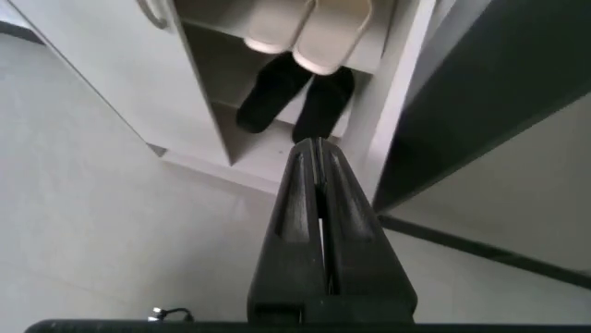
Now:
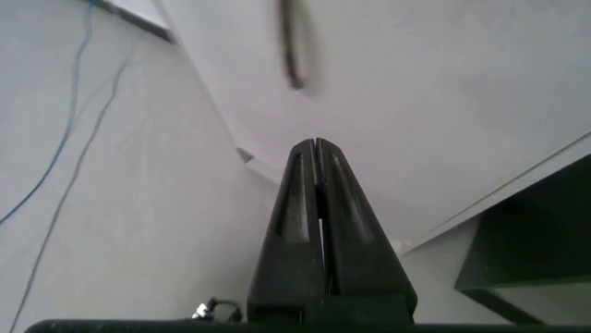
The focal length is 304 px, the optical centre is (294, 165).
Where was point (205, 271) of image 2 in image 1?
[141, 271]
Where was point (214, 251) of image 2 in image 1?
[146, 250]
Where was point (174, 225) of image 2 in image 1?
[96, 236]
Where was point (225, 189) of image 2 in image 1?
[144, 188]
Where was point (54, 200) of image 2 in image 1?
out of view
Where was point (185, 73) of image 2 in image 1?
[70, 76]
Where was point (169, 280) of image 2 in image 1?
[104, 290]
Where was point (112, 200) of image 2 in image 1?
[14, 227]
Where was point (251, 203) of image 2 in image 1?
[174, 196]
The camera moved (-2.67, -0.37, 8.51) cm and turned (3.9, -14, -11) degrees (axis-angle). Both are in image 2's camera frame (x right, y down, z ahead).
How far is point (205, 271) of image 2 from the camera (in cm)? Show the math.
Match in image 1: (141, 271)
Lens distortion: small
Without the rotation = (141, 271) rotated by (-3.9, 14, 11) degrees = (205, 261)
Shift in y = 261 - 271 = -10 px
Pixels from centre = 261 - 165 = 96 px
Depth = (focal length * move down - pixels from centre * move ahead) / shift = (304 * (-0.37) - 96 * 8.51) / (-10) = (-112.48 - 816.96) / (-10) = -929.44 / (-10) = 92.9 cm
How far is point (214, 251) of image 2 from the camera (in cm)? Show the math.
Match in image 1: (146, 250)
Lens distortion: small
Without the rotation = (146, 250) rotated by (-3.9, 14, 11) degrees = (214, 243)
Shift in y = 243 - 251 = -8 px, too small to triangulate
Depth: about 95.7 cm
